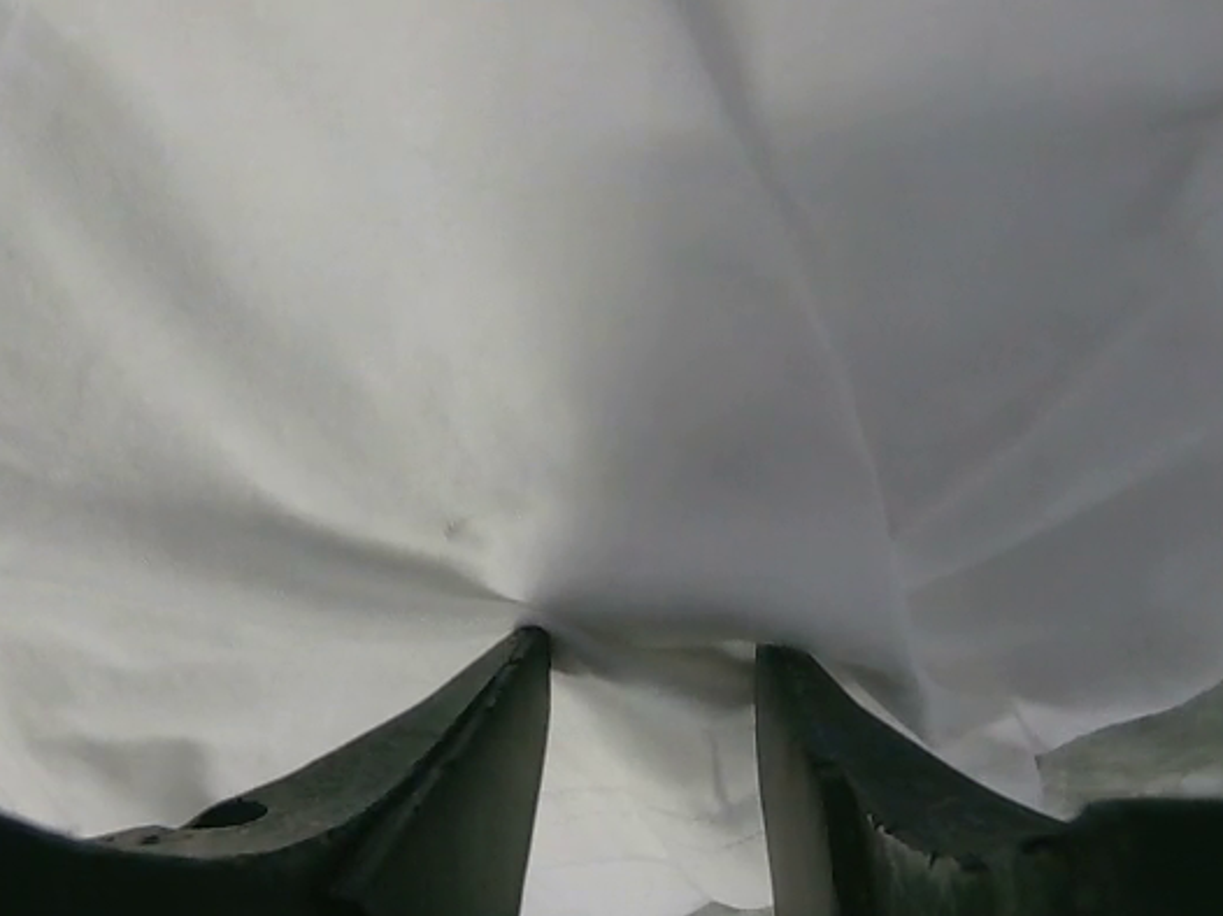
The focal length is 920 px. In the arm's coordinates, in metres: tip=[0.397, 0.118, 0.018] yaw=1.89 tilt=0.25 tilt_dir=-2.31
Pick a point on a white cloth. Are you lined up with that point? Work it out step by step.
White cloth: pixel (938, 326)
Spot straight below the gripper: (648, 646)
Gap right in the image ≈ 0.038 m
Gap up in the image ≈ 0.057 m
Image right, in the arm's axes = (cos(yaw), sin(yaw)) = (cos(1.89), sin(1.89)) = (-0.314, 0.949)
Image up, in the arm's axes = (-sin(yaw), cos(yaw)) = (-0.949, -0.314)
Move = gap right * image right + gap up * image up = 0.038 * (-0.314, 0.949) + 0.057 * (-0.949, -0.314) = (-0.066, 0.018) m
Target = tip + move = (0.397, 0.118) + (-0.066, 0.018) = (0.331, 0.136) m
Length of the move = sqrt((-0.066)^2 + 0.018^2) = 0.068 m
Lined up (within 0.02 m)? 0.068 >= 0.02, so no
